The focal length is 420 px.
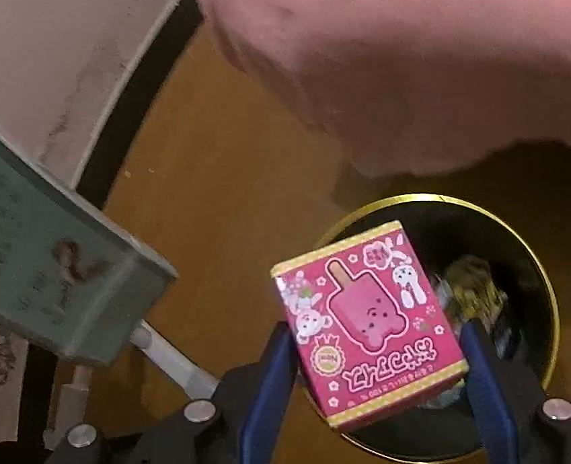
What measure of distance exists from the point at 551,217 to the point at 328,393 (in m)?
0.54

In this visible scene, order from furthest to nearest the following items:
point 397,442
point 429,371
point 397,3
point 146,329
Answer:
point 146,329
point 397,442
point 397,3
point 429,371

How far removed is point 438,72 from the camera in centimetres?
23.2

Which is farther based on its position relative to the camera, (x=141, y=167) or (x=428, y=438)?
(x=141, y=167)

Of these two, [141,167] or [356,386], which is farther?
[141,167]

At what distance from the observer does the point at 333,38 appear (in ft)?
0.85

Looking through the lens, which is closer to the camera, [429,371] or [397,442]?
[429,371]

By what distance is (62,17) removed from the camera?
0.71 m

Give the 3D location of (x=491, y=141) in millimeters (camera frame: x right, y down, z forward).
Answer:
(169, -77, 308)

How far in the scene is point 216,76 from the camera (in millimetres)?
897

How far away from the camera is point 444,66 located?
224mm

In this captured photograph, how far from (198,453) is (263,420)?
2.0cm

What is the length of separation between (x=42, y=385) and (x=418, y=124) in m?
1.16

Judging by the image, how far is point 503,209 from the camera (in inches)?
21.10

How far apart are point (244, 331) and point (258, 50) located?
496mm

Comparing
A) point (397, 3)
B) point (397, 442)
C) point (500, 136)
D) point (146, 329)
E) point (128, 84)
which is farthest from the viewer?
point (128, 84)

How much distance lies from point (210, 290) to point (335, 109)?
50.8 centimetres

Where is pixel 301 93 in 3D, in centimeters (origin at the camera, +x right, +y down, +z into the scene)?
(1.1, -11.8, 34.3)

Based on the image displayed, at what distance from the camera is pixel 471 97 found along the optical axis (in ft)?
0.81

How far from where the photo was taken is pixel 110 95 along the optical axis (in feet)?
2.92

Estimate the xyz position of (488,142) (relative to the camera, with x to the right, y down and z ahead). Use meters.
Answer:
(0.167, -0.076, 0.310)

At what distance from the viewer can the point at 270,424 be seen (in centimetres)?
8.9

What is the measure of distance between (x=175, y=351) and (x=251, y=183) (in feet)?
1.14
